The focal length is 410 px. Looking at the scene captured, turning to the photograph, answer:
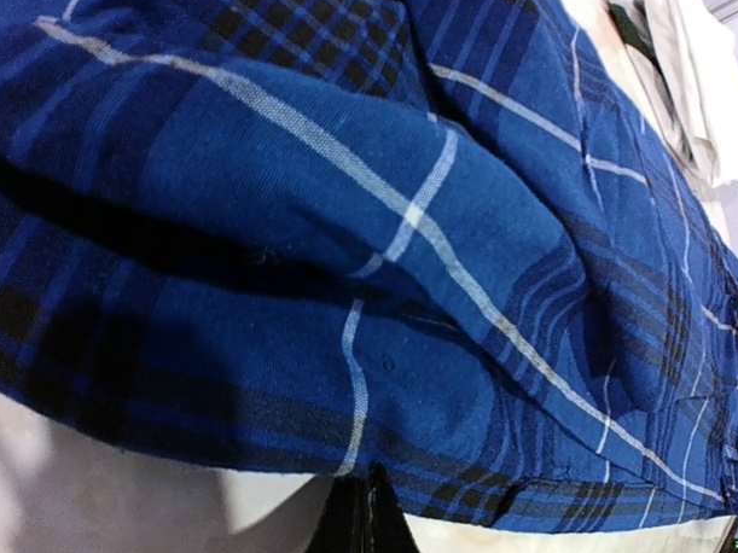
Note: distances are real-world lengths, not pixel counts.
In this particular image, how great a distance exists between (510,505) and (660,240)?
0.355 feet

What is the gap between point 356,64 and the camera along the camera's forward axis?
106mm

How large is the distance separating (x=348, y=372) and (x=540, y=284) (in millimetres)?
57

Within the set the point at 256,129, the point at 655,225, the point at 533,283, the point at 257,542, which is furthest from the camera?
the point at 655,225

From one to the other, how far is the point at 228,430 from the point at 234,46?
88 millimetres

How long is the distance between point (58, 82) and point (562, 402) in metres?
0.150

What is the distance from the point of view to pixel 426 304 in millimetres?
93

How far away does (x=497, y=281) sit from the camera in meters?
0.096

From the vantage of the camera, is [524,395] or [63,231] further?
[524,395]

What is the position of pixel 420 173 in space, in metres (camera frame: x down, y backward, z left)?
(-0.019, -0.076, -0.010)

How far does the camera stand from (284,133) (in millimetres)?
62

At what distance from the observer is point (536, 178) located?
11.4cm

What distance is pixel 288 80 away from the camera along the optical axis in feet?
0.208

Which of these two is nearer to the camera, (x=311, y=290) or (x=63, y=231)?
(x=63, y=231)

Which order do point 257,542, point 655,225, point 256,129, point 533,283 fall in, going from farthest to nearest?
1. point 655,225
2. point 533,283
3. point 257,542
4. point 256,129

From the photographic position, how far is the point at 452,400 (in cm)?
9.9

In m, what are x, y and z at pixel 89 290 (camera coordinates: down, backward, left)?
(0.003, -0.064, 0.052)

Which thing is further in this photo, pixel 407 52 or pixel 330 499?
pixel 407 52

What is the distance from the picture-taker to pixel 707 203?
0.373 meters

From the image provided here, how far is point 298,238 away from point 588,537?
7.27 inches

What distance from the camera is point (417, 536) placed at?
10.3 cm

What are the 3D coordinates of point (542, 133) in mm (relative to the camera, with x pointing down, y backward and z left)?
(-47, -123, -58)

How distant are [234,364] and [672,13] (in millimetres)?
447
